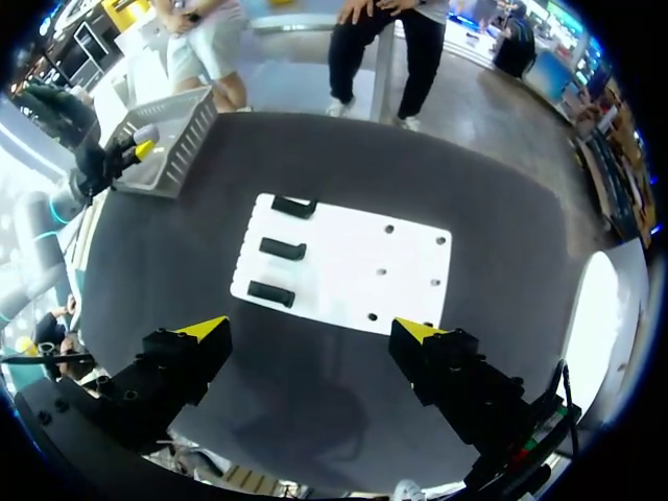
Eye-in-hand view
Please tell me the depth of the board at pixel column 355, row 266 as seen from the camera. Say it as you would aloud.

Twenty-nine centimetres

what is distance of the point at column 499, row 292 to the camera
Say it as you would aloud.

Twenty-six centimetres

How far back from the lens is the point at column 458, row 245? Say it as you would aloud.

Twenty-nine centimetres

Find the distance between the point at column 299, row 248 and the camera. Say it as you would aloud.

Twenty-eight centimetres

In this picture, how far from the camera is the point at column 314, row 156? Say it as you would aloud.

Thirty-four centimetres

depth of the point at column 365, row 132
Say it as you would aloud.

Thirty-four centimetres

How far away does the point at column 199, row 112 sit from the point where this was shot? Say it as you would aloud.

Thirty-one centimetres

